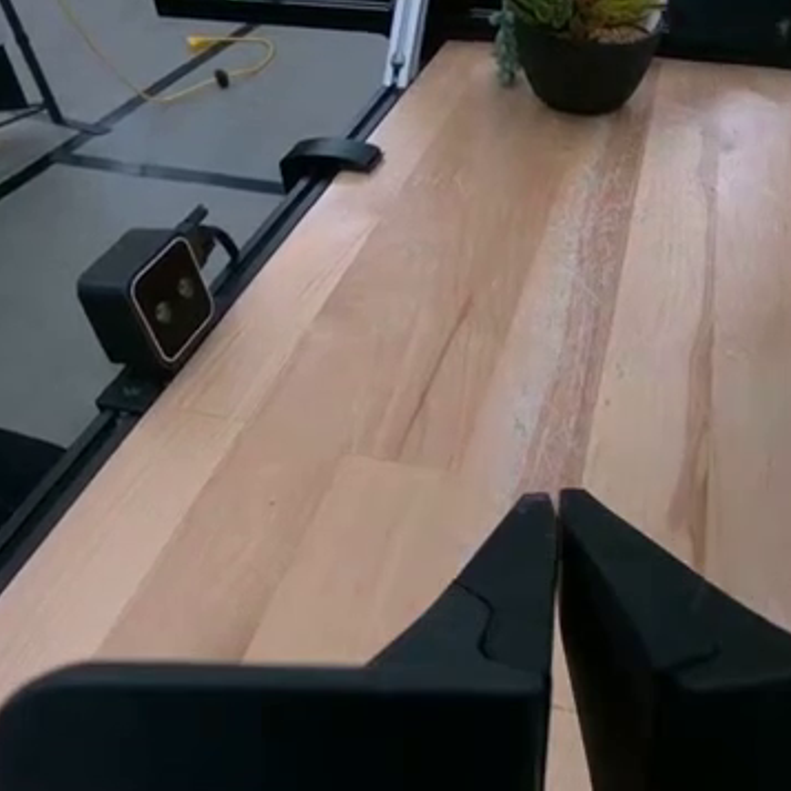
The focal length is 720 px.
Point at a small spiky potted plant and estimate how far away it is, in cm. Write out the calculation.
Position in the image: (586, 34)
Edge pixels: (517, 54), (652, 54)
Size in pixels = 652 − 517 = 135 px
True size ≈ 8.7 cm
Depth = focal length × true size / size in pixels = 720 × 8.7 / 135 = 46.4 cm
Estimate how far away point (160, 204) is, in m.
1.81
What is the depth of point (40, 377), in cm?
138.3
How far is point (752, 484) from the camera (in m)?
0.27
